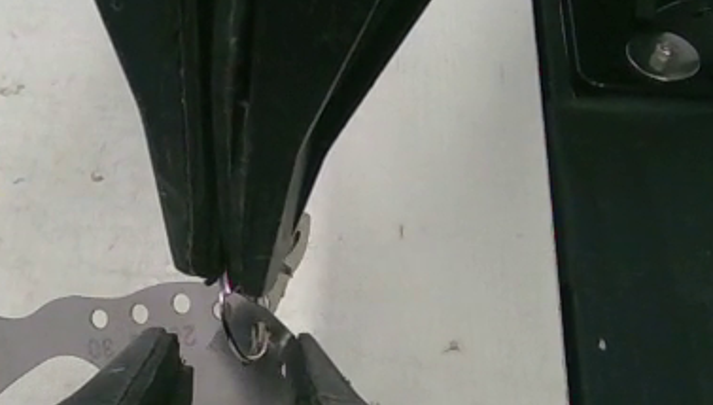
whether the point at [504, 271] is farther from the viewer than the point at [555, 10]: no
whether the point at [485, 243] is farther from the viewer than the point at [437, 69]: no
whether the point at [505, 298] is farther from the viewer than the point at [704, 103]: no
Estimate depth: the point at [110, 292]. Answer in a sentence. The camera is 28.4 cm from the point at [110, 292].
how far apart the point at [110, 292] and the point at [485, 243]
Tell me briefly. About 13.8 cm.
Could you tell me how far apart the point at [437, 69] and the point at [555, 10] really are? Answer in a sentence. That's roughly 6.8 cm.
